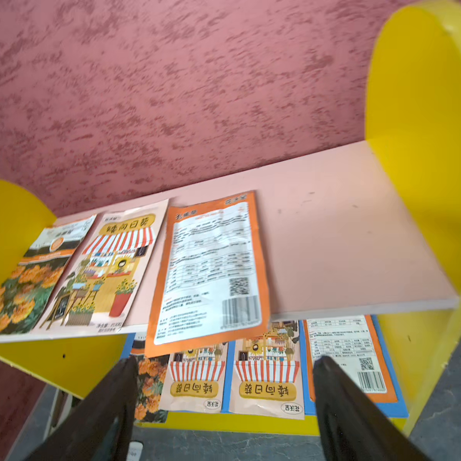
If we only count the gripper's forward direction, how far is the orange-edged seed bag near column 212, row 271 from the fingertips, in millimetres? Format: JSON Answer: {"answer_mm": 138}
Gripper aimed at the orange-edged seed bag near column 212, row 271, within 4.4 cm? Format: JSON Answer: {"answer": false}
